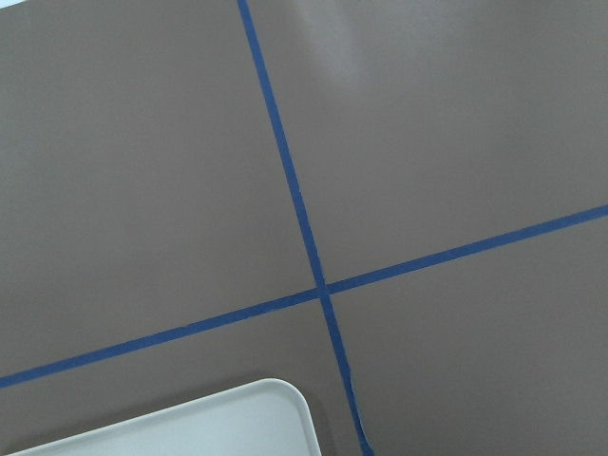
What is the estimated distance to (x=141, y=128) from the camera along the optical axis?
0.44 metres

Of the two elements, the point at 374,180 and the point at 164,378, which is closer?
the point at 164,378

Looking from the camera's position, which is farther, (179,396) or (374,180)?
(374,180)

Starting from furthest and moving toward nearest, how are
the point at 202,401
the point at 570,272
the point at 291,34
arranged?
the point at 291,34, the point at 570,272, the point at 202,401

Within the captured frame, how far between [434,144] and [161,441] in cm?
37.9

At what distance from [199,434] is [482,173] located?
1.194 ft

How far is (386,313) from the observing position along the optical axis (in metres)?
0.42

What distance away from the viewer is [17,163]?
43.0 cm

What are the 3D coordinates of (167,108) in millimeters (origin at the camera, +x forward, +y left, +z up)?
(442, 137, 122)

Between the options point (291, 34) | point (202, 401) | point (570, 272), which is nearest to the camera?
point (202, 401)

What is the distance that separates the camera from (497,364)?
1.349 feet

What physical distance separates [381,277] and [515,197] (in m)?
0.16

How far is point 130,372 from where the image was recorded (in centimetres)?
40.2

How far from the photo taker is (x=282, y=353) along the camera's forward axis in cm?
40.8

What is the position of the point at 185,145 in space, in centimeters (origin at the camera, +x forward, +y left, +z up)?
(43.7, 11.7, 8.4)

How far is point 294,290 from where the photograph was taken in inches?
16.45

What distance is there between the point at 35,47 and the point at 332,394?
0.45 meters

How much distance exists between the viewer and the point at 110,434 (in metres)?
0.39

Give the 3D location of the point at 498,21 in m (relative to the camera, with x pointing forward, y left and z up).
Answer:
(0.466, -0.205, 0.222)

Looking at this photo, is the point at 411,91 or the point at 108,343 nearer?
the point at 108,343

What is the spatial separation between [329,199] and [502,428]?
0.870ft

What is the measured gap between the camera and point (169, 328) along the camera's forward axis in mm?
409

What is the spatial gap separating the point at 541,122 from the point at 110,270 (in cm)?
45.0
